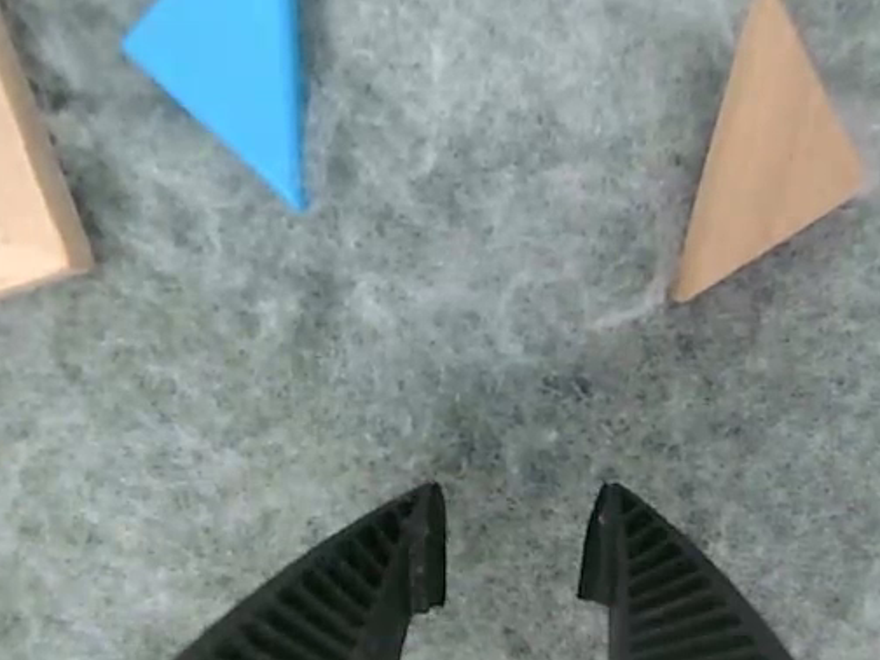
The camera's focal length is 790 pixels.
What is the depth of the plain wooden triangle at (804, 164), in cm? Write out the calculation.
Actual size ≈ 2.4 cm
Opposite edges: (712, 139), (863, 180)
Size in pixels = √((863 − 712)² + (180 − 139)²) = 156 px
Depth = focal length × actual size ÷ size in pixels = 790 × 2.4 ÷ 156 = 12.2 cm
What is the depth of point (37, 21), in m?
0.120
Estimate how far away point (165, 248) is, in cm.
12.6
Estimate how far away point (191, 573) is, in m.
0.134
